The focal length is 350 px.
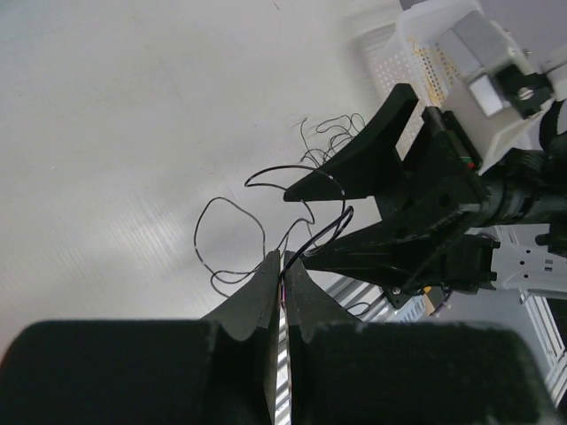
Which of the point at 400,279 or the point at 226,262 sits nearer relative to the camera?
the point at 400,279

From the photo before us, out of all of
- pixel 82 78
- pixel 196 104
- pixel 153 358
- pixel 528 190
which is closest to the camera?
pixel 153 358

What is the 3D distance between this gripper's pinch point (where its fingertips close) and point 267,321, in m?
0.073

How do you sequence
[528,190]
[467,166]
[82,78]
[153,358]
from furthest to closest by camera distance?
[82,78]
[528,190]
[467,166]
[153,358]

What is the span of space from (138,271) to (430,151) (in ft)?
1.117

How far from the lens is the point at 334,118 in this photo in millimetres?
570

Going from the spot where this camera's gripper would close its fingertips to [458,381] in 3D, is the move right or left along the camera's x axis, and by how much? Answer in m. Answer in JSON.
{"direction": "right", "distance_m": 0.017}

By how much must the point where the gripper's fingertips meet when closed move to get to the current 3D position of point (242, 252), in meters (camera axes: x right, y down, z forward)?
(-0.057, 0.030, 0.325)

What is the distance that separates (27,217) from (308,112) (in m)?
0.395

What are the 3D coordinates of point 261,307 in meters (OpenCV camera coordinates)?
(-0.006, 0.022, 0.086)

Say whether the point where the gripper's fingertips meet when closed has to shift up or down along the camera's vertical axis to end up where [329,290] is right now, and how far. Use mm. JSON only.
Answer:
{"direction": "down", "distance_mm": 96}

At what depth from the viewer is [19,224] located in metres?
0.357

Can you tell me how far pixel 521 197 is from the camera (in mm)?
228

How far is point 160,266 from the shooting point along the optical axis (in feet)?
1.383

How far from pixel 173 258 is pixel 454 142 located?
1.114 ft

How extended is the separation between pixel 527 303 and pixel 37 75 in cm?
100.2

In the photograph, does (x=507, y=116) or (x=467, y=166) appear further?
(x=467, y=166)

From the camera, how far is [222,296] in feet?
1.497

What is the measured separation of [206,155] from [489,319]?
2.195ft

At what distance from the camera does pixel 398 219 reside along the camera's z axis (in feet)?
0.708

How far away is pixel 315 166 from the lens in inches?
21.54

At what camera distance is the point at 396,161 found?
26.2cm

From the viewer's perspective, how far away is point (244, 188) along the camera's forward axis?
0.482 metres

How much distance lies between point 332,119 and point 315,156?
75mm

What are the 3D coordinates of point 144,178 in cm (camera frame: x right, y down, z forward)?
(-17.1, -4.8, 42.1)

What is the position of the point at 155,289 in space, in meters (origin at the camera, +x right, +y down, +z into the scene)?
(-0.157, 0.085, 0.417)

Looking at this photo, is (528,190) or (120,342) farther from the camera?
(528,190)
